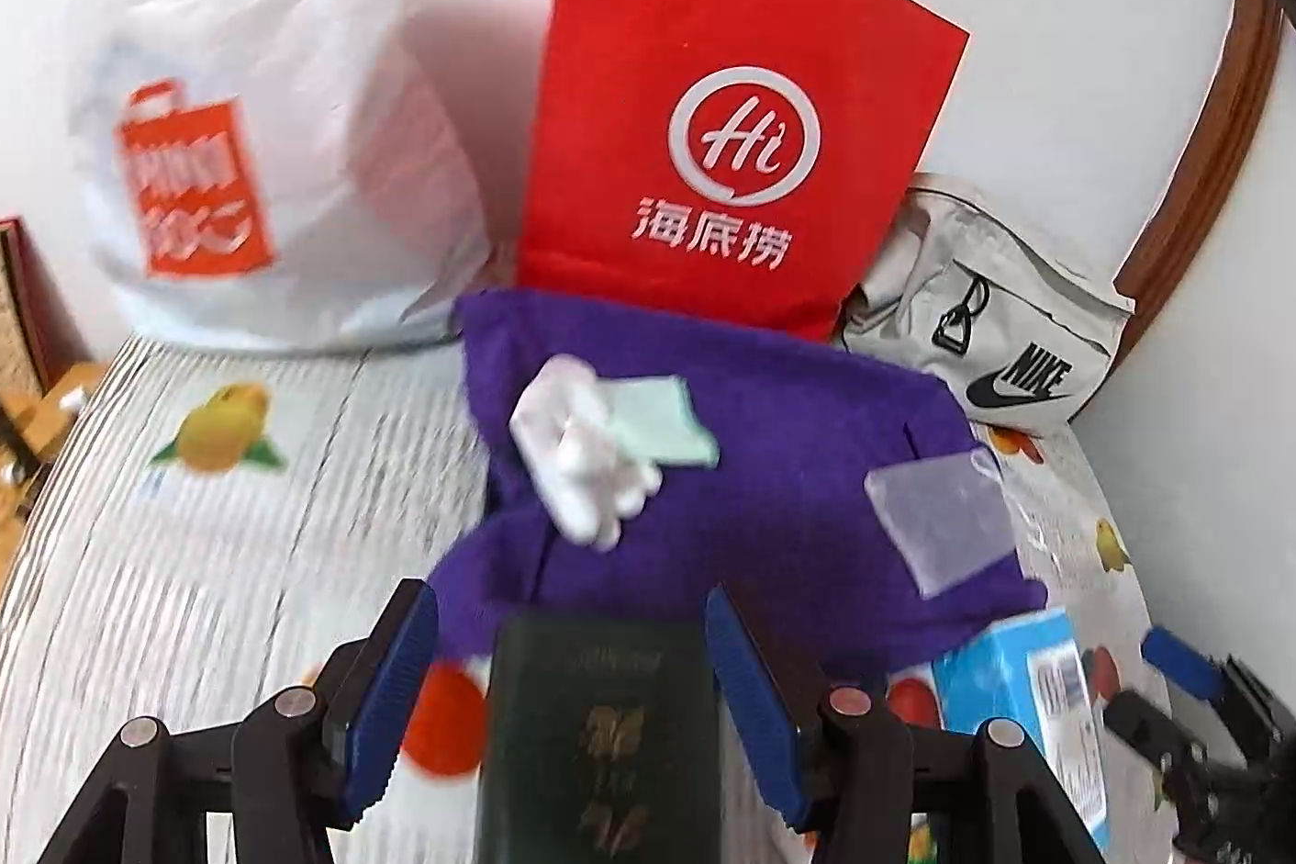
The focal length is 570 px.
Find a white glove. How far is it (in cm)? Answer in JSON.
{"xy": [588, 483], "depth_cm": 23.6}
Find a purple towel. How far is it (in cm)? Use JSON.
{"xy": [802, 417], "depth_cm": 35.5}
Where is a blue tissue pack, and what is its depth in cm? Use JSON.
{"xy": [1022, 669], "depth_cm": 20.0}
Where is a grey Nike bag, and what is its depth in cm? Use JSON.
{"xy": [966, 297], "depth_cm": 33.9}
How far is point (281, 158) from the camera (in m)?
0.187
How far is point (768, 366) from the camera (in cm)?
35.8
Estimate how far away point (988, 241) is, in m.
0.310
